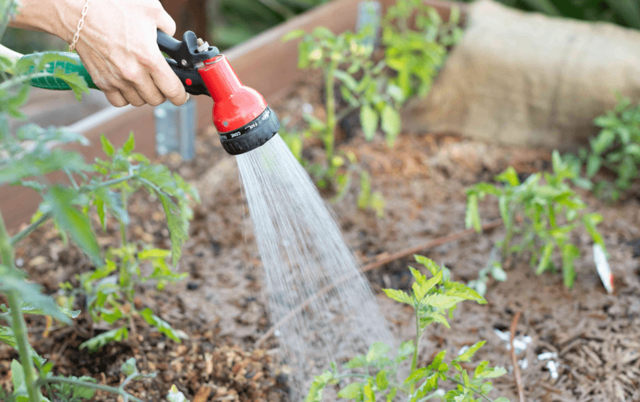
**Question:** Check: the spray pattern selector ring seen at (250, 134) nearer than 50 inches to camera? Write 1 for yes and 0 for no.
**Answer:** 1

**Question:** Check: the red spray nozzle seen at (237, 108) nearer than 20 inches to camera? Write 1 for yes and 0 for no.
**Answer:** 0

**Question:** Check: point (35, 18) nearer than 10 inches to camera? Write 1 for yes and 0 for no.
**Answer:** 0

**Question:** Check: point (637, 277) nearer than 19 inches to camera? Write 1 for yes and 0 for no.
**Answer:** 0

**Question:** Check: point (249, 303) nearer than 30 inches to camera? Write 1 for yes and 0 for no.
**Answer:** 0

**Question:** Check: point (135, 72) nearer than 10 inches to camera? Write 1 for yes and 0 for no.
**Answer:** 0

